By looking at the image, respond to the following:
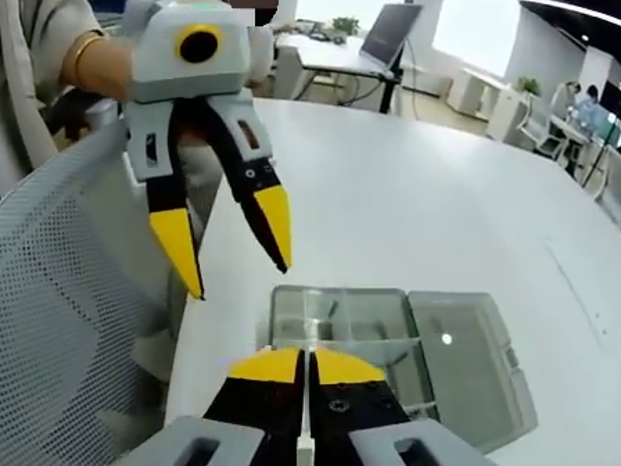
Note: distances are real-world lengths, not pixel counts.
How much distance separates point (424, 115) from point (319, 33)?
1715 millimetres

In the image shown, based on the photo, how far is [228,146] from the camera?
173 mm

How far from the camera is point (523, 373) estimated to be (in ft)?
0.658

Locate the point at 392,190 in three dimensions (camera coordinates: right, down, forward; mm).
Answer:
(133, -67, 455)

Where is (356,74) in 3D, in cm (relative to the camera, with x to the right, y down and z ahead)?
(13.2, -44.5, 73.3)

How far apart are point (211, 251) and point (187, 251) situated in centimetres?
17.9

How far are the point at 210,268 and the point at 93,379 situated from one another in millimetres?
165

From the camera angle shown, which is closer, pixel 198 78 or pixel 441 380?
pixel 198 78

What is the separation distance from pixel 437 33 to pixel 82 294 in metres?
5.268

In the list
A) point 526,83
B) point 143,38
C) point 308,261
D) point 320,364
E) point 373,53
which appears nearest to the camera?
point 320,364

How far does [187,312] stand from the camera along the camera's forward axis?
24.8cm

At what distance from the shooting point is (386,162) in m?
0.528

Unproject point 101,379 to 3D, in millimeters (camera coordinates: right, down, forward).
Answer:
(-165, 119, 168)

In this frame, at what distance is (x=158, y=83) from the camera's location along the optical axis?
14.1cm

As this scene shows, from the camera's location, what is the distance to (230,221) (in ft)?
1.145

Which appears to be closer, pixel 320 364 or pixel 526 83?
pixel 320 364

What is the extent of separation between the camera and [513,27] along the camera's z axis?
322.7 centimetres

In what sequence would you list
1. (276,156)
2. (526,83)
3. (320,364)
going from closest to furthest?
(320,364) < (276,156) < (526,83)

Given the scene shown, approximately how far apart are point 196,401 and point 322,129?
55.4 centimetres

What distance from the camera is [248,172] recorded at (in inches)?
6.52

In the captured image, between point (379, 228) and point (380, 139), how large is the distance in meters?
0.312

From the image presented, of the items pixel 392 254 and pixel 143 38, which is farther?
pixel 392 254

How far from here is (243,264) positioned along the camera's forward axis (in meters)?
0.303
